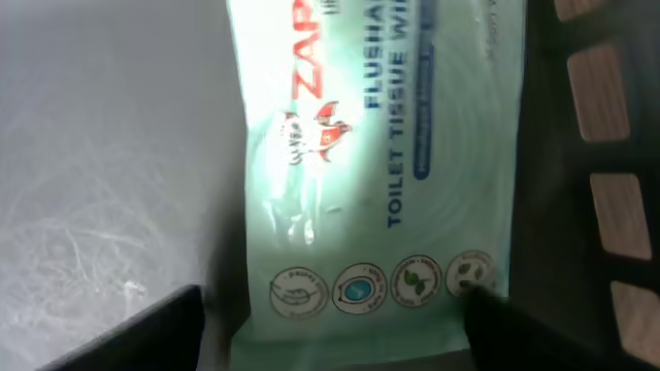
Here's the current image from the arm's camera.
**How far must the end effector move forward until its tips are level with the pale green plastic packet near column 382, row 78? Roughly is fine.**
1 cm or so.

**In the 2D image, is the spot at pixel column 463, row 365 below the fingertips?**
Yes.

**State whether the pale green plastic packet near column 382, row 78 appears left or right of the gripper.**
Right.

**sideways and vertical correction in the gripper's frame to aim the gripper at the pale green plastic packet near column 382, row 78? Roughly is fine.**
Move the gripper 1 cm right and 6 cm up.

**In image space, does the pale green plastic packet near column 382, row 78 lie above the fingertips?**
Yes.

